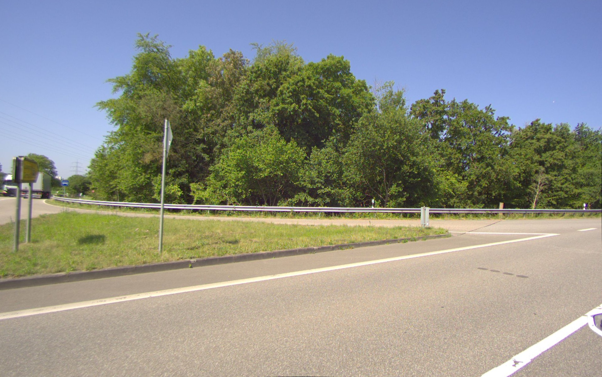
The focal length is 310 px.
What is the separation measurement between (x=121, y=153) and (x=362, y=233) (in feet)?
95.0

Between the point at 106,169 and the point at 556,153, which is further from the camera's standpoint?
the point at 556,153

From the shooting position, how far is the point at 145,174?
31.5 metres

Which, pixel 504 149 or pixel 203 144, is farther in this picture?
pixel 504 149

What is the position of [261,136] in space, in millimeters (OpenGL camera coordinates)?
(-4381, 5446, -32463)

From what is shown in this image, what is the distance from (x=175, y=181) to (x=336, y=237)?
28051mm

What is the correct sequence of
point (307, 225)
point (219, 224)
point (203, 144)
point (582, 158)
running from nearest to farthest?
1. point (219, 224)
2. point (307, 225)
3. point (203, 144)
4. point (582, 158)

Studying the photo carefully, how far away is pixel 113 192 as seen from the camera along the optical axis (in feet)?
147

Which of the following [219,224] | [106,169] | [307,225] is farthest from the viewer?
[106,169]

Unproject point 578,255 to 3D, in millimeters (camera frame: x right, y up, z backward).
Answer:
(7270, -1642, -8154)

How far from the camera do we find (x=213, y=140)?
1470 inches

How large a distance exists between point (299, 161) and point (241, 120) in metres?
9.68

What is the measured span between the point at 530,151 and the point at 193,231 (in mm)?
46424

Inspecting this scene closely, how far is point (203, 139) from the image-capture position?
37960 millimetres

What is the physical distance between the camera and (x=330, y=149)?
32212 mm

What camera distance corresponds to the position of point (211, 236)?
323 inches

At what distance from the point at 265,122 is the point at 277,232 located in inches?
941

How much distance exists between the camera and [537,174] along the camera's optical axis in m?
45.7

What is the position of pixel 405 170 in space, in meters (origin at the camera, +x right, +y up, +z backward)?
(8.26, 1.56, -25.00)

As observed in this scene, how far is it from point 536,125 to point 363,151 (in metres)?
36.7

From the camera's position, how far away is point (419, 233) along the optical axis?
11317mm

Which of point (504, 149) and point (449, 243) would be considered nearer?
point (449, 243)

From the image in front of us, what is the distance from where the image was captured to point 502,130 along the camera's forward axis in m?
44.4
